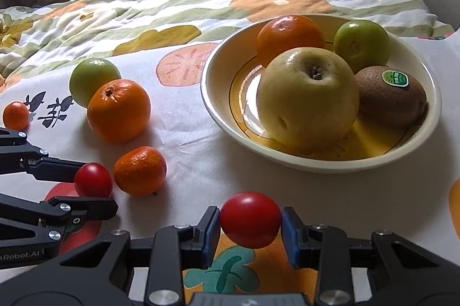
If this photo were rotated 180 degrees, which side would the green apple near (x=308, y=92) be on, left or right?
Left.
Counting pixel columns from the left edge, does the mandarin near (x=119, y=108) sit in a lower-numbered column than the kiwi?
Yes.
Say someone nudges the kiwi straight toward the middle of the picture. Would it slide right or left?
Left.
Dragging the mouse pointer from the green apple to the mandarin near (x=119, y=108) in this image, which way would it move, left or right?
Left.
